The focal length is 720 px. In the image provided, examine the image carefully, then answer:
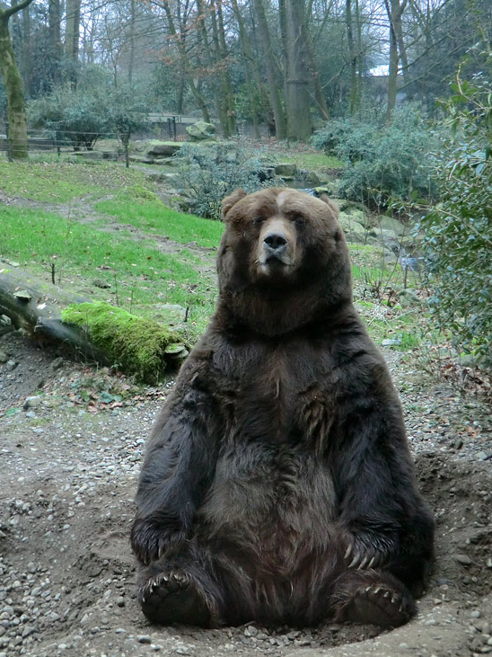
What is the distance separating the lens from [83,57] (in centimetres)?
4150

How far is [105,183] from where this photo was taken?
23750mm

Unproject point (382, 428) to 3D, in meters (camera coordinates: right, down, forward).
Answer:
(0.81, 0.59, 4.22)

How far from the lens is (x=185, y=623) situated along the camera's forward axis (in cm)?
404

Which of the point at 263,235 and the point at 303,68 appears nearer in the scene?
the point at 263,235

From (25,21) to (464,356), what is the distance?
36.7 meters

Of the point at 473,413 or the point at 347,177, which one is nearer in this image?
the point at 473,413

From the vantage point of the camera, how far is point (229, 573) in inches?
166

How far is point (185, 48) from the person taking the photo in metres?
35.8

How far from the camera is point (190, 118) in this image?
131 ft

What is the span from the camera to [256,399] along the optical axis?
4432 millimetres

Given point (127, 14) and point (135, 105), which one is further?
point (127, 14)

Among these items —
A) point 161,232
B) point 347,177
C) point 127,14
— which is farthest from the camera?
point 127,14

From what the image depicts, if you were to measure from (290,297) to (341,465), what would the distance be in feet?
3.51

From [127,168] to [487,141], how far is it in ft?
74.8

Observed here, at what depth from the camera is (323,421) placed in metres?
4.34

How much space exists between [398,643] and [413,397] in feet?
11.4

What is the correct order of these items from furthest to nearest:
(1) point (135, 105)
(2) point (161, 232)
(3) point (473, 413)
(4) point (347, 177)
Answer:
(1) point (135, 105)
(4) point (347, 177)
(2) point (161, 232)
(3) point (473, 413)

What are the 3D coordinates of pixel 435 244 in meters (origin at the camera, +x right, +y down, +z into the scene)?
(1.60, -0.70, 6.01)

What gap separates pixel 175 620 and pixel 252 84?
36.5 meters

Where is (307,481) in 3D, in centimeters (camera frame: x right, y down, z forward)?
(37, 92, 430)

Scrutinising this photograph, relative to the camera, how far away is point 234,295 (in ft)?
14.9

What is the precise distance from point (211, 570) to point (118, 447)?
8.98ft
